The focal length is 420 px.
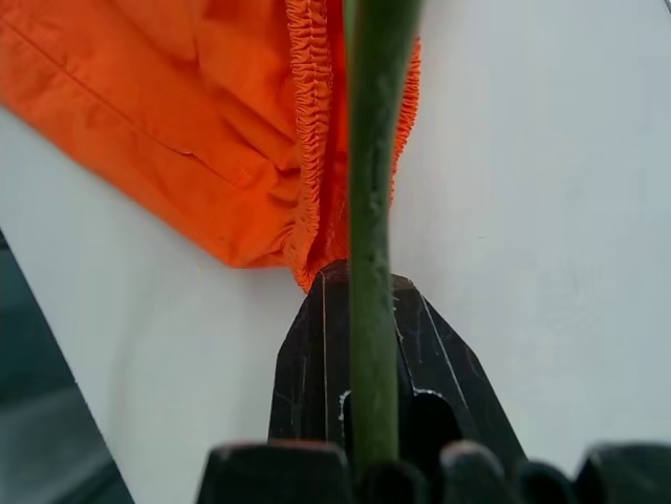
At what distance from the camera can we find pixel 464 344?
0.221 ft

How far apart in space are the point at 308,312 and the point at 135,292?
0.479ft

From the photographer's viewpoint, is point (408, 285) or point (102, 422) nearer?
point (408, 285)

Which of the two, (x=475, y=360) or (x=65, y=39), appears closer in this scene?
(x=475, y=360)

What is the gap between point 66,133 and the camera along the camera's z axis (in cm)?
18.7

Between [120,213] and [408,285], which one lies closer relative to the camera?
[408,285]

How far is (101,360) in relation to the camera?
0.606ft

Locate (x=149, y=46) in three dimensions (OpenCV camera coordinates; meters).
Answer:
(-0.077, -0.087, 0.174)

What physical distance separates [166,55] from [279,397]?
16.4 centimetres

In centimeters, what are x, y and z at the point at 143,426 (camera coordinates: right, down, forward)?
(-8.4, 7.9, 18.5)

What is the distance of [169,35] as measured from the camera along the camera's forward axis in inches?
6.65

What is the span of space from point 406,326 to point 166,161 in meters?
0.141

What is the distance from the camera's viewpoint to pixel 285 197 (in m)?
0.159

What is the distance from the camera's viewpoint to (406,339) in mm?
65

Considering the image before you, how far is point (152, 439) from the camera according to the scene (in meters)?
0.185

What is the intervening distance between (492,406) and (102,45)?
0.205 meters

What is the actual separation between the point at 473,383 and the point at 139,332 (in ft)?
0.549

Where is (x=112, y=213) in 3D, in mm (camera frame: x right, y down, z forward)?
(-103, -18, 194)

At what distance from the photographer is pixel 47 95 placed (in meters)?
0.187

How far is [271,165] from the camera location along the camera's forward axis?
0.166 meters

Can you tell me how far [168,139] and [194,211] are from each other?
0.110 feet
